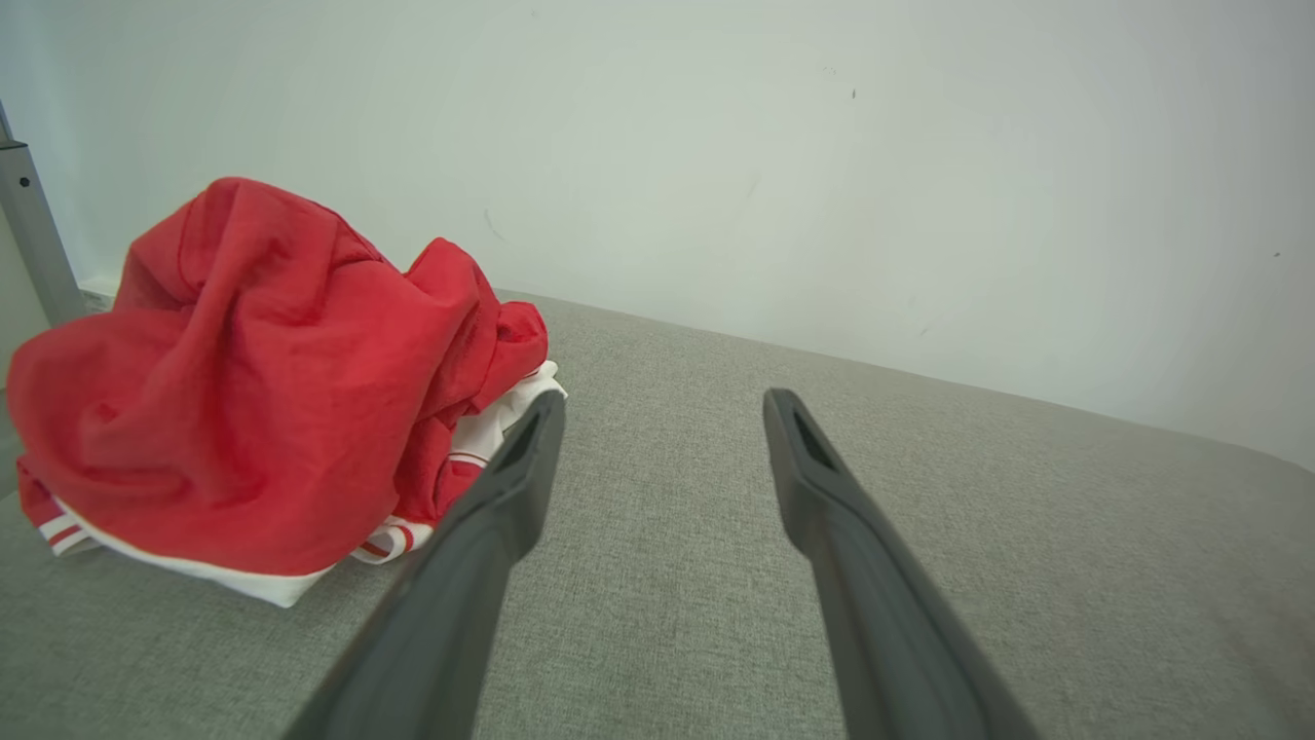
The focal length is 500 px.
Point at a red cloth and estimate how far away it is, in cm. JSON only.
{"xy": [234, 409], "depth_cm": 15.9}
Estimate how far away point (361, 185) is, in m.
0.608
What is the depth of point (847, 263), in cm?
59.5
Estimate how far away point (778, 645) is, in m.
0.201
